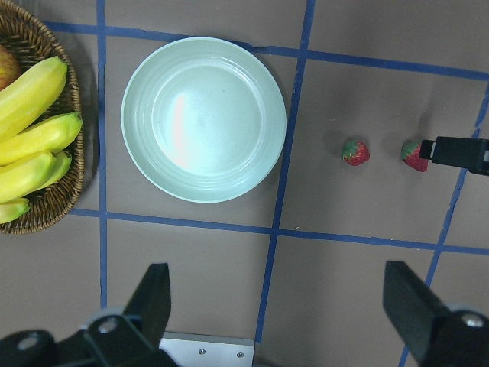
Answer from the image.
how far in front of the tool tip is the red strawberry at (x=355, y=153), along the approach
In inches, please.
about 11.5 inches
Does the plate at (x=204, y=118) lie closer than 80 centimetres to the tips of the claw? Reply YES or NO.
YES
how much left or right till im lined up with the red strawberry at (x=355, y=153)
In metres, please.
right by 0.111 metres
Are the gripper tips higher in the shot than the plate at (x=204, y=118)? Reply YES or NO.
NO
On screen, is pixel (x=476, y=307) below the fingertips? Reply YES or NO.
YES
